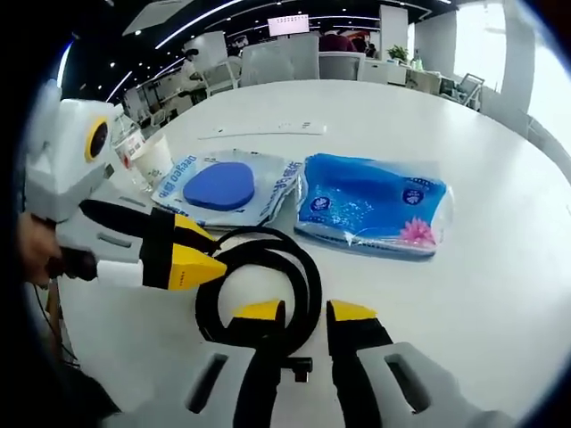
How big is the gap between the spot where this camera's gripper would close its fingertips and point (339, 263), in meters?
0.04

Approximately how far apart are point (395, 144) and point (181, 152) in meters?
0.44

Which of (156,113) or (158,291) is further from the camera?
(156,113)

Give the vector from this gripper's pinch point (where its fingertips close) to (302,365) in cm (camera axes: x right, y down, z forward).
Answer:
(-1.0, 4.3, -2.9)

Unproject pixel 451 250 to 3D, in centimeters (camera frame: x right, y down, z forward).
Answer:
(15.6, 3.3, 14.6)

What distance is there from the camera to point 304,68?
75.2cm

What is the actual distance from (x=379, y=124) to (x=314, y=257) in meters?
0.32

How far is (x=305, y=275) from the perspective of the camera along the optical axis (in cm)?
15.0

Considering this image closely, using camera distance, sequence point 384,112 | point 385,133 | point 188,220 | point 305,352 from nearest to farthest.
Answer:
1. point 305,352
2. point 188,220
3. point 385,133
4. point 384,112

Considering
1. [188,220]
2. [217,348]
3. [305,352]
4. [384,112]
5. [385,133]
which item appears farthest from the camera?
[384,112]

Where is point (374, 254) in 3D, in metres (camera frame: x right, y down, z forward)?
(0.066, 0.033, 0.158)

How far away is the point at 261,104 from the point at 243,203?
1.429 ft

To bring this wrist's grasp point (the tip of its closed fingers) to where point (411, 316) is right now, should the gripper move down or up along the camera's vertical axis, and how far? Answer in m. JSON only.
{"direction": "down", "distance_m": 0.024}

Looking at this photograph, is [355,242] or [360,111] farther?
[360,111]

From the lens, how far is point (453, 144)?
0.28m

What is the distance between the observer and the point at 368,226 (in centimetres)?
15.8

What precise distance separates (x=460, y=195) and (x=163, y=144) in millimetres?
431

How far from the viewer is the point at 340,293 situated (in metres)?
0.14

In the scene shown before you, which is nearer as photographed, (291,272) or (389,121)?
(291,272)

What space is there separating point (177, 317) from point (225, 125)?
0.44m

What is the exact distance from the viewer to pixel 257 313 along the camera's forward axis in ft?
0.30

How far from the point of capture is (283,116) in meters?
0.39

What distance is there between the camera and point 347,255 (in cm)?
16.1

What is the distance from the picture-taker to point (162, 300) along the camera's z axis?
14.5 cm

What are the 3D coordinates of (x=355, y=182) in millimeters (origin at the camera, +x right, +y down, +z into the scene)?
(51, -33, 165)

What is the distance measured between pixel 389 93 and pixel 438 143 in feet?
1.30

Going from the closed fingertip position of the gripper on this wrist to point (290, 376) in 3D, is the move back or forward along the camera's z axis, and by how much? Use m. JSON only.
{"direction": "back", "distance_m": 0.028}
